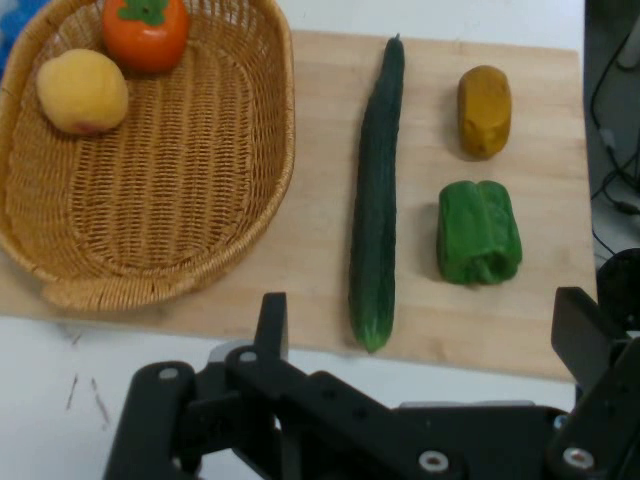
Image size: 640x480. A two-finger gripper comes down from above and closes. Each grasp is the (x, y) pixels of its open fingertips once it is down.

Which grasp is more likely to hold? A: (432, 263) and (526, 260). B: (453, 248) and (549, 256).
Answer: A

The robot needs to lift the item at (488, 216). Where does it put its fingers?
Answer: [[425, 237], [520, 231]]

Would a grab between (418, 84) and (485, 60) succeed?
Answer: No

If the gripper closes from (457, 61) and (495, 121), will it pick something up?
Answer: No

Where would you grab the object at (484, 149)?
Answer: [[445, 116], [514, 119]]

